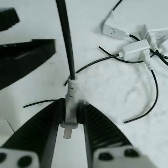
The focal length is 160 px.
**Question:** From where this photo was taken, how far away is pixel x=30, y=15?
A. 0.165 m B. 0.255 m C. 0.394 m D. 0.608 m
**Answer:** C.

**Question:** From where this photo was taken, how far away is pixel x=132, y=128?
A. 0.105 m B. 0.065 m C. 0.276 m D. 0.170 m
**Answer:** C.

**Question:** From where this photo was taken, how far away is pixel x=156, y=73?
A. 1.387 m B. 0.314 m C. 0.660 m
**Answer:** B.

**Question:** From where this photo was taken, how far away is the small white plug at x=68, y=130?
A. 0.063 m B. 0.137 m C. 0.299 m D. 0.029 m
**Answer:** B.

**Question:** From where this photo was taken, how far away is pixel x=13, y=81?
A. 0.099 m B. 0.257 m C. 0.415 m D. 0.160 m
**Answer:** A.

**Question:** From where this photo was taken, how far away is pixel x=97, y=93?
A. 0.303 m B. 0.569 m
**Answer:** A.

